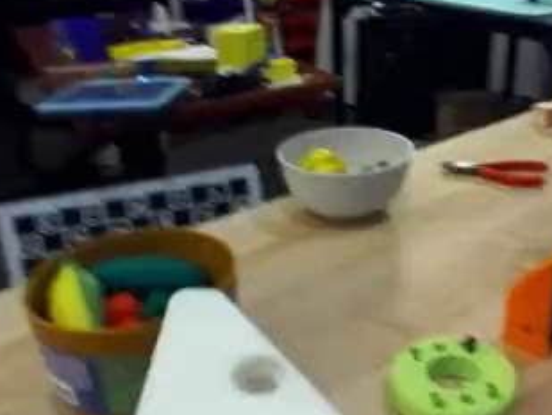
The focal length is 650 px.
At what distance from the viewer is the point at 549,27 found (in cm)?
184.2

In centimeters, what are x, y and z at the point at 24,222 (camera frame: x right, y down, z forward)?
(-58.6, 3.6, 158.9)

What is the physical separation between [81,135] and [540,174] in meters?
1.131

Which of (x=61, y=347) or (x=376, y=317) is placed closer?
(x=61, y=347)

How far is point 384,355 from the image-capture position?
0.503 m

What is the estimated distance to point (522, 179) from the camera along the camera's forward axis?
77.1 cm

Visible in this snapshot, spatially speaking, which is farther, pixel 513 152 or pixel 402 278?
pixel 513 152

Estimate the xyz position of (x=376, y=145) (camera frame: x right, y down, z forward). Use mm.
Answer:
(121, -74, 774)

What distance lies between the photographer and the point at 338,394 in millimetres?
467

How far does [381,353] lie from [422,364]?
0.174 ft

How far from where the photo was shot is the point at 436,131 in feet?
8.926

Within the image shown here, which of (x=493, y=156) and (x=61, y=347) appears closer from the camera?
(x=61, y=347)

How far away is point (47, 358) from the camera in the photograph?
434 mm

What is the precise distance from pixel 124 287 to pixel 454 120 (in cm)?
212.8

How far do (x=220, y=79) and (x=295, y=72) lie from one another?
0.853 ft

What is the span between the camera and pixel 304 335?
1.765 ft

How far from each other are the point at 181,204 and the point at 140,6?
5.849 feet

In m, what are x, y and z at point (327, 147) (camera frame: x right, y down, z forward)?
(0.063, -0.072, 0.784)

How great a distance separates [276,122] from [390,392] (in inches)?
146.07

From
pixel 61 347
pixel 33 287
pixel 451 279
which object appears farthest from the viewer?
pixel 451 279

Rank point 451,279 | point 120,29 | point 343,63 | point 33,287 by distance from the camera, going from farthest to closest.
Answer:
point 343,63
point 120,29
point 451,279
point 33,287

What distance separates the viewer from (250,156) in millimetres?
3535

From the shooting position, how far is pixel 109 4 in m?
3.231
